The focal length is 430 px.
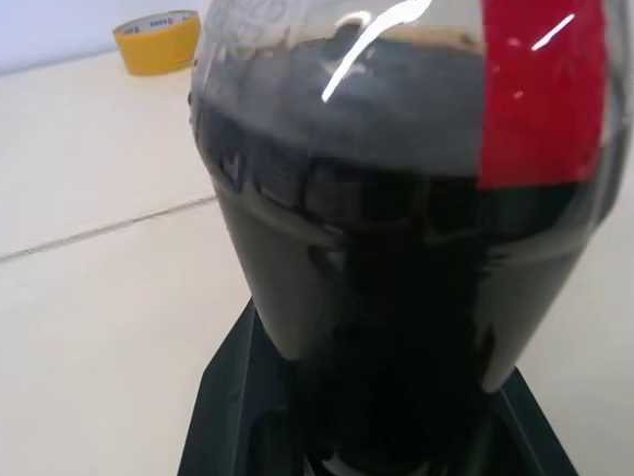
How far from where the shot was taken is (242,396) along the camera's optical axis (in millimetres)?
62

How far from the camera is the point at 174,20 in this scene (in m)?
0.416

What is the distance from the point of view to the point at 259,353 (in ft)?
0.215

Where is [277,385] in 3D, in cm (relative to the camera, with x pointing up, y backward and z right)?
(-2.2, -6.3, -0.6)

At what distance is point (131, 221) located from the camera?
0.700 ft

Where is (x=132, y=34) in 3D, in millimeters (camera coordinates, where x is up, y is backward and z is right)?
(185, -382, -167)

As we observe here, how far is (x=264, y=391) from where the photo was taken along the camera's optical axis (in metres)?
0.062

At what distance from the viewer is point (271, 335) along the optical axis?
67 millimetres

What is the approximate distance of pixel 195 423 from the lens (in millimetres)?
63

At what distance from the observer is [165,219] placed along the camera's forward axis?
210 mm

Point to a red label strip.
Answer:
(537,82)

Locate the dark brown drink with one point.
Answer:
[395, 257]
